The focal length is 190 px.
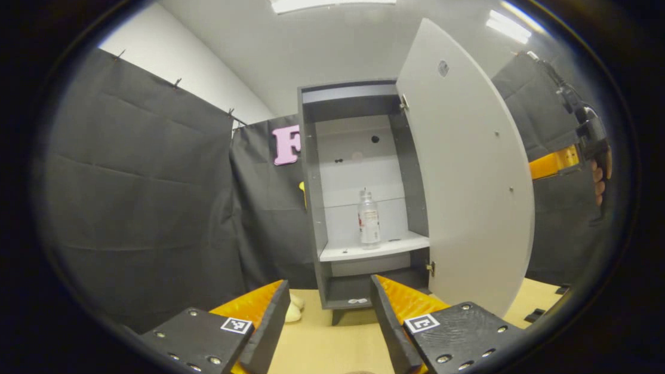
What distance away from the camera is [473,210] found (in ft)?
0.299

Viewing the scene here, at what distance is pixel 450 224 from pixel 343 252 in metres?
0.093

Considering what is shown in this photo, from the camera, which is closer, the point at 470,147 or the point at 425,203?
the point at 470,147

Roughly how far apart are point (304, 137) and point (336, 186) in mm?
103

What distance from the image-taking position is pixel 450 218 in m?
0.119

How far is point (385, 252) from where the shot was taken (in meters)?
0.146

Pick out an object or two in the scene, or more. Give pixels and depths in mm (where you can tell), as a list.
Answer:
- grey cabinet [314,212]: 160 mm
- pale soft toy [295,311]: 158 mm
- wooden table [326,349]
- clear bottle [368,220]

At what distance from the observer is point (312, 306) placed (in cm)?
19.2

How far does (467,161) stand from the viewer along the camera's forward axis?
9.3 cm

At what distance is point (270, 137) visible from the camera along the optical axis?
15.55 inches

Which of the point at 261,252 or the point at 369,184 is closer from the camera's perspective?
the point at 369,184

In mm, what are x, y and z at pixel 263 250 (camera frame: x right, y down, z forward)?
(-133, 142, 337)

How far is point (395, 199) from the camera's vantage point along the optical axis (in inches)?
9.12

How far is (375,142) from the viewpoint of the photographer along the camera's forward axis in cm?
24.4

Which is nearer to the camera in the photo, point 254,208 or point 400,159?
point 400,159

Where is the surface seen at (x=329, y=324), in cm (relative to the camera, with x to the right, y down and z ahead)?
(-0.1, 16.2, 15.0)

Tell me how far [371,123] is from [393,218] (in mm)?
148

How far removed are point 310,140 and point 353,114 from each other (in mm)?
94
